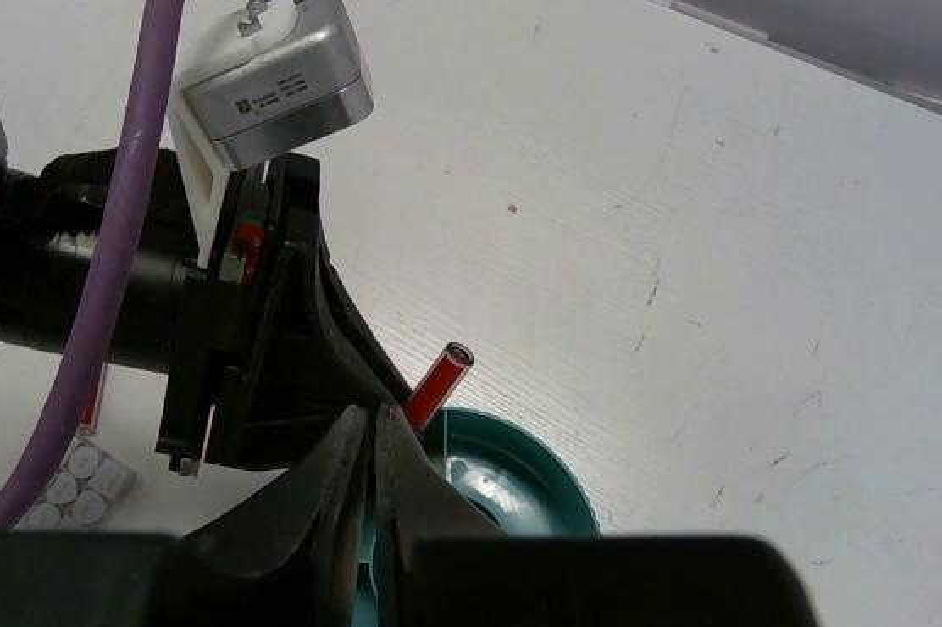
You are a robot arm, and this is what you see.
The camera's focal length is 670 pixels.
Report fingertip-to-held pencil at <437, 380> range. Report lengths in meters. A rough figure will do. Return JSON.
=> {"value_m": 0.11}
